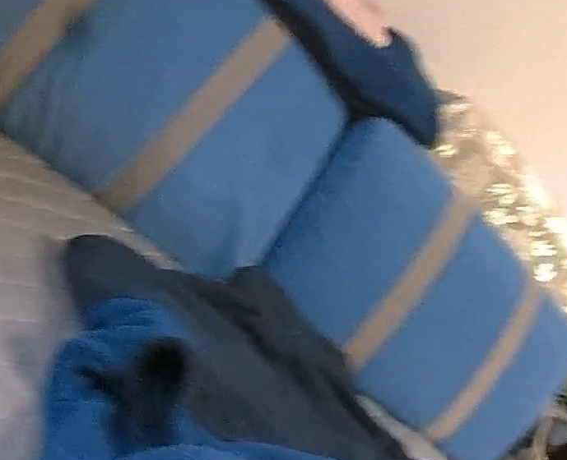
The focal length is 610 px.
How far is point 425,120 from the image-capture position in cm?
83.2

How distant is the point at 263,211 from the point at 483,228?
347 mm

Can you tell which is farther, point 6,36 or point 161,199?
point 161,199

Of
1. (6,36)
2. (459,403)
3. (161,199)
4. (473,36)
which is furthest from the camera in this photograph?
(473,36)

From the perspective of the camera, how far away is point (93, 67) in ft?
2.018

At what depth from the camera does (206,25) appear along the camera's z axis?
26.19 inches

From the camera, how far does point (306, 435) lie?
56.4 cm

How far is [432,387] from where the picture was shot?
87.5 centimetres

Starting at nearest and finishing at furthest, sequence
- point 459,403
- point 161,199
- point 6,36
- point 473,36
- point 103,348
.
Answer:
point 103,348 → point 6,36 → point 161,199 → point 459,403 → point 473,36

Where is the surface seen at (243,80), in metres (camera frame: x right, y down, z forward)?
(-0.043, -0.176, 0.701)

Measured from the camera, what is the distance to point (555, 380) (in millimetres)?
965

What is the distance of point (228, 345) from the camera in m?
0.568

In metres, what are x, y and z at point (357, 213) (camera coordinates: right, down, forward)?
(0.096, -0.023, 0.797)

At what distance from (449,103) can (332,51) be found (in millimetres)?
261

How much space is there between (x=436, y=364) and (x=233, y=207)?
38.5cm

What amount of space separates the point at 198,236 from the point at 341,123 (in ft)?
0.815

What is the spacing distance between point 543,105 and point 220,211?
2.458ft

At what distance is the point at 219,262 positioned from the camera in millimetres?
739

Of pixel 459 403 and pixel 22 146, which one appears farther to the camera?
pixel 459 403

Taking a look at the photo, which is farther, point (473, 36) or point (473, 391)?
point (473, 36)

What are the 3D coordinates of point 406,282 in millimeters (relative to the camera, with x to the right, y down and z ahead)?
(167, 67, 828)

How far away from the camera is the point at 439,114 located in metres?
0.857

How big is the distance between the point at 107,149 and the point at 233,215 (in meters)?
0.169
